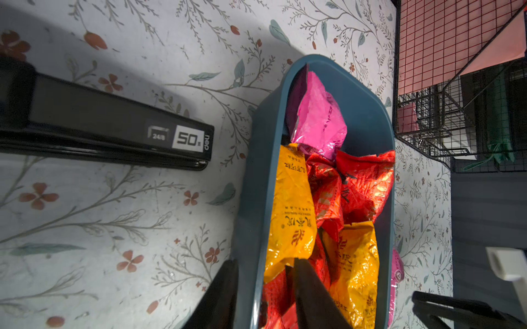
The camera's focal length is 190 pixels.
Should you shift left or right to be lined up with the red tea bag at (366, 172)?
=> Right
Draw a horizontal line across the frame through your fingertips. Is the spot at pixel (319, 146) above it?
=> Yes
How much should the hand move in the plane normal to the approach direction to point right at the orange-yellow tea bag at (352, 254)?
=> Right by 9cm / down by 6cm
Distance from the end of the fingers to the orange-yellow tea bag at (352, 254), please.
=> 12cm
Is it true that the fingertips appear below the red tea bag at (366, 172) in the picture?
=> Yes
